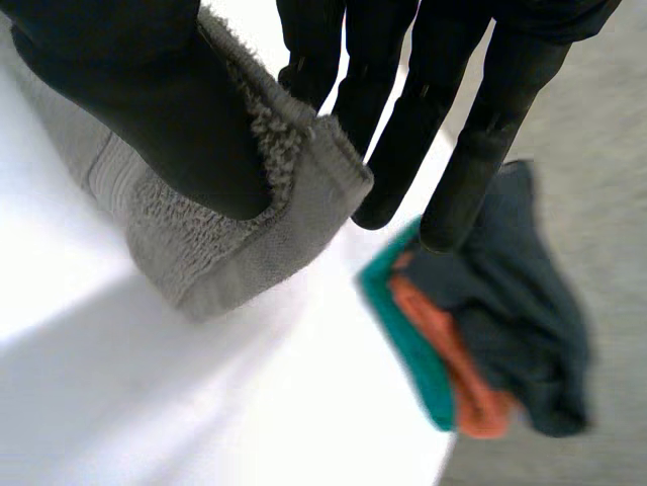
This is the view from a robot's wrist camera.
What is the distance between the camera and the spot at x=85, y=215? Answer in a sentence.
The depth of the spot at x=85, y=215 is 27.3 centimetres.
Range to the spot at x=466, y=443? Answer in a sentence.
From the viewpoint of this photo, the spot at x=466, y=443 is 102.6 centimetres away.
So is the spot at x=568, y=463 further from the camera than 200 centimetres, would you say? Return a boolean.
false
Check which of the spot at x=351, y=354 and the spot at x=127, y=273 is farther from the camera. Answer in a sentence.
For the spot at x=351, y=354 versus the spot at x=127, y=273, the deeper object is the spot at x=351, y=354.
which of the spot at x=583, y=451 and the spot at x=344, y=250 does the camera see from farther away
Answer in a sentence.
As for the spot at x=583, y=451 and the spot at x=344, y=250, the farther away is the spot at x=583, y=451.
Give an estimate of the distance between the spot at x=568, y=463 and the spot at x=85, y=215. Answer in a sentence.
The distance from the spot at x=568, y=463 to the spot at x=85, y=215 is 105.5 centimetres.
